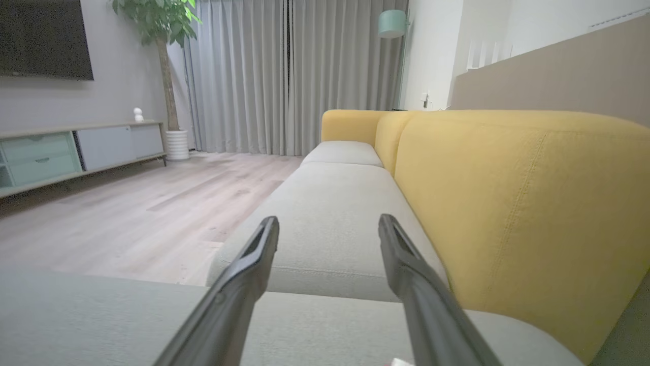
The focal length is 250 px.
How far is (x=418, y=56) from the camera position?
2330 mm

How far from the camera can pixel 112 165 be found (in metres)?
2.113

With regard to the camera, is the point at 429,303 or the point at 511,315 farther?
the point at 511,315

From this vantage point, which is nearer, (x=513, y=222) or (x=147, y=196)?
(x=513, y=222)

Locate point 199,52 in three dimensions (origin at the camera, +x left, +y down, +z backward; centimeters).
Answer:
(167.8, -202.1, -329.4)

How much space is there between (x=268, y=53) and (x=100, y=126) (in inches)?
84.20

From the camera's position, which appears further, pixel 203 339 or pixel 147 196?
pixel 147 196

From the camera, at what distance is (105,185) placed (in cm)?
208.5

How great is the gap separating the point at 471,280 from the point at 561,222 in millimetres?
192

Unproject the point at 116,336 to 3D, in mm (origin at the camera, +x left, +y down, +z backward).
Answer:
(270, 171, -313)

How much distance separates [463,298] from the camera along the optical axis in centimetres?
53.5

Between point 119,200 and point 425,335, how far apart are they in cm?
229.9

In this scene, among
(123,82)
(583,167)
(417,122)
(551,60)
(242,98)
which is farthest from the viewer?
(242,98)

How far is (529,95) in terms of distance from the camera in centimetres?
83.6

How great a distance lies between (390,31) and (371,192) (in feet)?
8.090

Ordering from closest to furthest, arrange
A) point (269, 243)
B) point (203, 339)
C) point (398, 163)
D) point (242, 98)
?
point (203, 339)
point (269, 243)
point (398, 163)
point (242, 98)

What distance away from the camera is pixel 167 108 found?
9.711ft

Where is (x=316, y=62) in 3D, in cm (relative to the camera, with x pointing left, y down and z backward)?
(11.2, -182.7, -321.9)

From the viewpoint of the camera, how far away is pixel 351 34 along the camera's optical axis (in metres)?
3.074

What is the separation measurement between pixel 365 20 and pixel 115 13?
2.659 meters

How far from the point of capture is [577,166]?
380mm

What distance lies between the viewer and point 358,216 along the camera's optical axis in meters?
0.744

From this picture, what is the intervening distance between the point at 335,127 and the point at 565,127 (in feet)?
7.917
